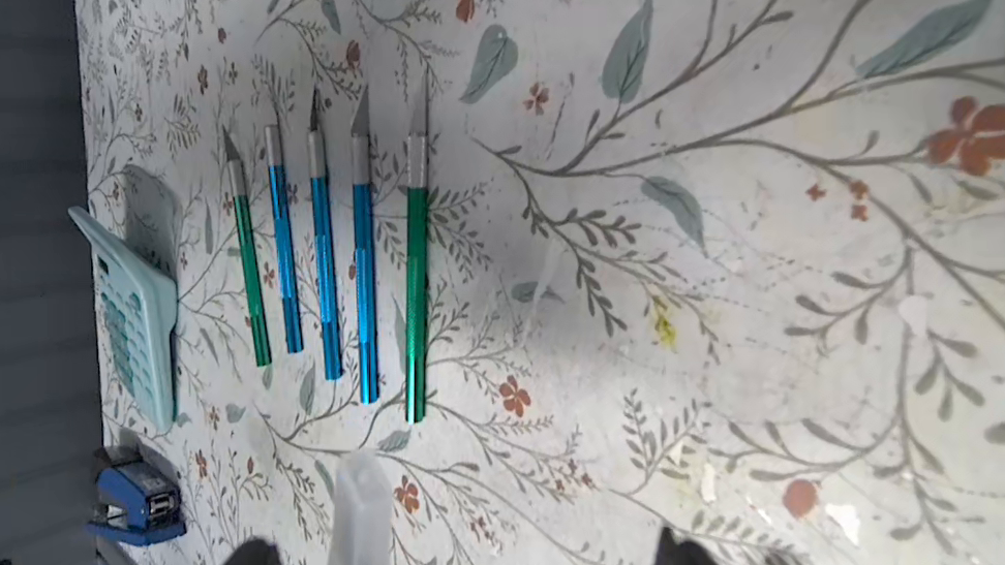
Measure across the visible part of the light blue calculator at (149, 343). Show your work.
Actual span ≈ 13.7 cm
Edges: (118, 235), (173, 423)
Apparent span = √((173 - 118)² + (423 - 235)²) = 196 px
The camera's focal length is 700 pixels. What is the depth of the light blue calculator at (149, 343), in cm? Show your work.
Depth = focal length · actual span / apparent span = 700 · 13.7 / 196 = 48.9 cm
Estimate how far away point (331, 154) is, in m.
0.34
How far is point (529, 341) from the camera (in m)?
0.25
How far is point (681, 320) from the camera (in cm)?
20.3
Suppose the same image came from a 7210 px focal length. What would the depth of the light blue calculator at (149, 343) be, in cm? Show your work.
Depth = focal length · actual span / apparent span = 7210 · 13.7 / 196 = 504.0 cm
